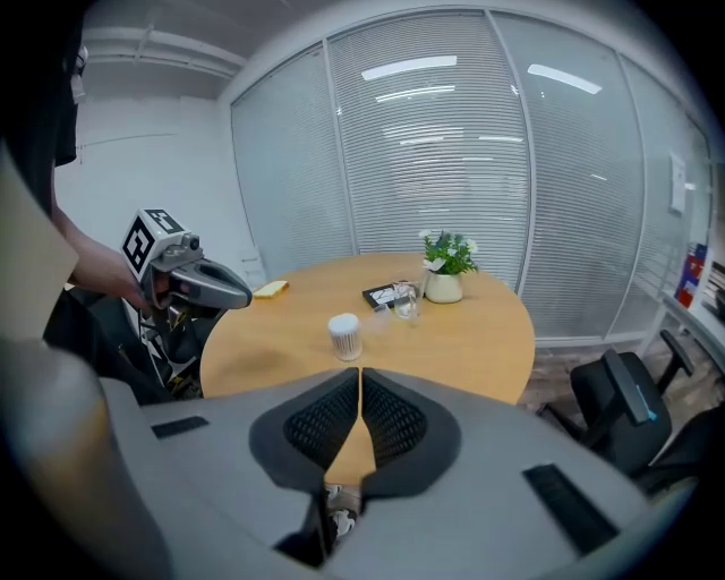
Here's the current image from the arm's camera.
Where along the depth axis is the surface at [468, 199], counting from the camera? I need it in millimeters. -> about 823 mm
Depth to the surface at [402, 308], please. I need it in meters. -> about 0.399 m
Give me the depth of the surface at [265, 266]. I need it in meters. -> about 1.609 m
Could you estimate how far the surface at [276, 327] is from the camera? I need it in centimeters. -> about 43.0 cm
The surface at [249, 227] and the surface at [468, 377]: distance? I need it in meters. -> about 1.950 m
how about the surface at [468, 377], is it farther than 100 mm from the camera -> yep
